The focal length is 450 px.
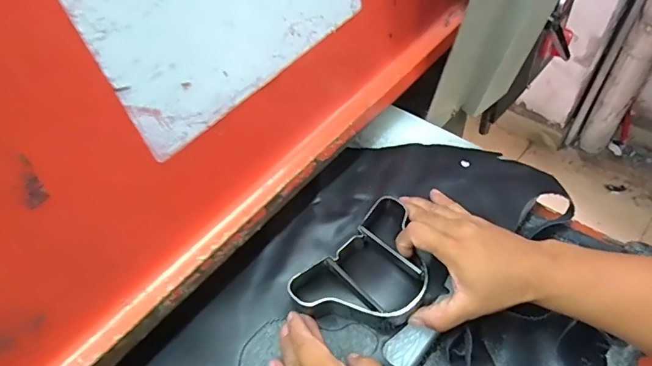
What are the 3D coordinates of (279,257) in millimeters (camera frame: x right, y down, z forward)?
(-49, 78, 473)

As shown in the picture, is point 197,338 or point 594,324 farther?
point 197,338

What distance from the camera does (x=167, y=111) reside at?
32.4 cm

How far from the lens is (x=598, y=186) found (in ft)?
5.867

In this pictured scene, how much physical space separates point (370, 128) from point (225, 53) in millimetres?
273

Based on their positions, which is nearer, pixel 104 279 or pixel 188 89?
pixel 188 89

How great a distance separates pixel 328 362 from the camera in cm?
34.9

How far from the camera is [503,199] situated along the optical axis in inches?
19.42

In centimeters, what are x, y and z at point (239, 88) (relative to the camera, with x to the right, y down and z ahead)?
(-7.1, -7.7, 36.8)

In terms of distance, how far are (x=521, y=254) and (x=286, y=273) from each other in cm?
22.3

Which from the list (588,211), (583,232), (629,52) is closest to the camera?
(583,232)

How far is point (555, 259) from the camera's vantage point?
38.7 centimetres

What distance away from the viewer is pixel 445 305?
15.64 inches

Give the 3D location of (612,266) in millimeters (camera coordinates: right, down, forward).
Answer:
(230, 67, 364)

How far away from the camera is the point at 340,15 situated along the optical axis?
0.424 m

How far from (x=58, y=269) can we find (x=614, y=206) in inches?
74.33

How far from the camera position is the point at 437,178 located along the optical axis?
20.37 inches

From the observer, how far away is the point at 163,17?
0.286 meters

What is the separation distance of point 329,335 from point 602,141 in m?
1.832

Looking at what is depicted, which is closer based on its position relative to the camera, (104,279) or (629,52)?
(104,279)

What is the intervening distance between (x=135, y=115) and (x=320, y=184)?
0.267 metres

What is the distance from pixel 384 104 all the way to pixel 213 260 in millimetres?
255

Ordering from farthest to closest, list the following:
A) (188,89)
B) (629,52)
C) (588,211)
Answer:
(588,211) > (629,52) > (188,89)
